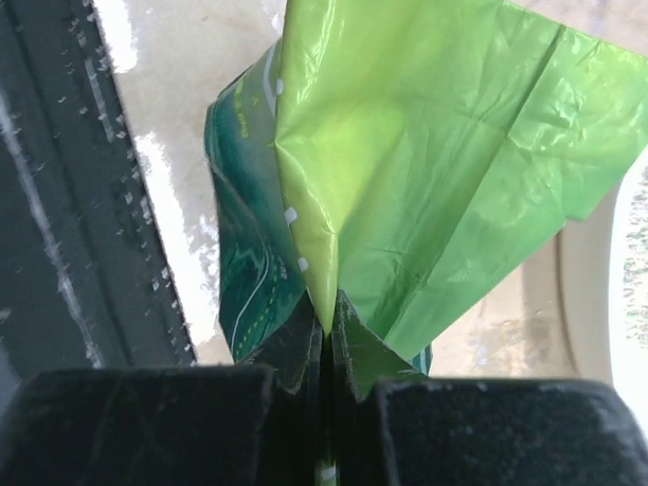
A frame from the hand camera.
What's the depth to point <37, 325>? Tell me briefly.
In camera coordinates, point <37, 325> has a depth of 0.271 metres.

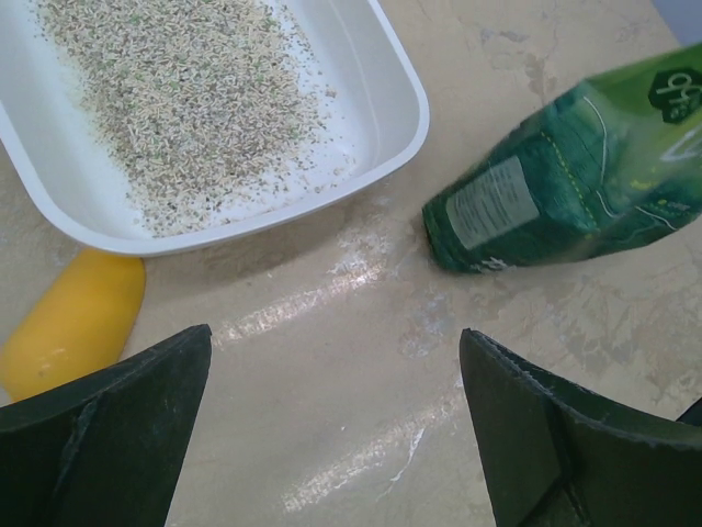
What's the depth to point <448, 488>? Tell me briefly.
In camera coordinates, point <448, 488> has a depth of 0.329 metres.

